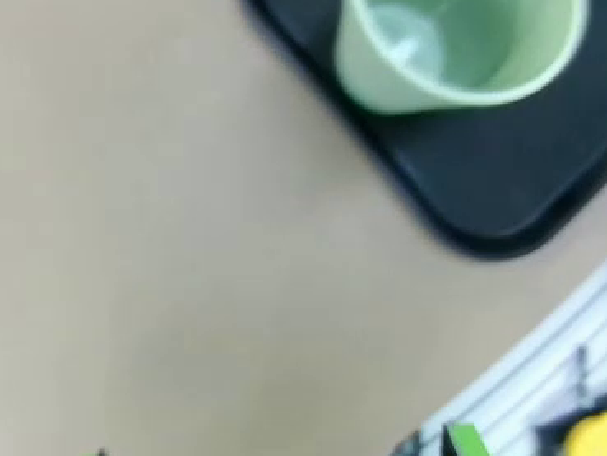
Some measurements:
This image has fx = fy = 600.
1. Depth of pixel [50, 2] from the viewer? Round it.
33 cm.
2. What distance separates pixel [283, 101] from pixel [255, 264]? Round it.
10 cm.
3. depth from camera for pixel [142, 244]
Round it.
35 cm.
